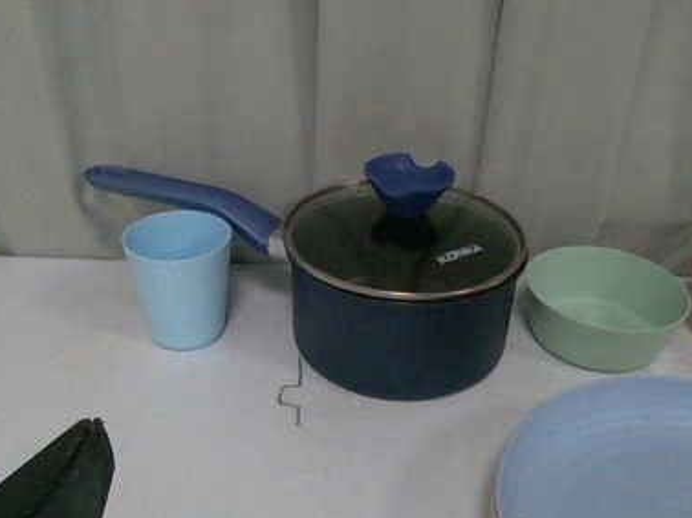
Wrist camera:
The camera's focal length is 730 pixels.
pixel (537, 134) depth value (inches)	22.1
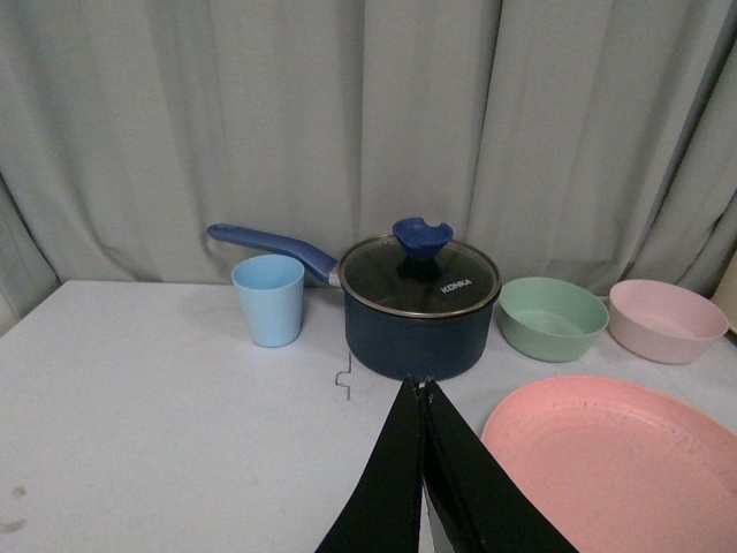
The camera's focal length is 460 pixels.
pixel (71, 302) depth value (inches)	23.3
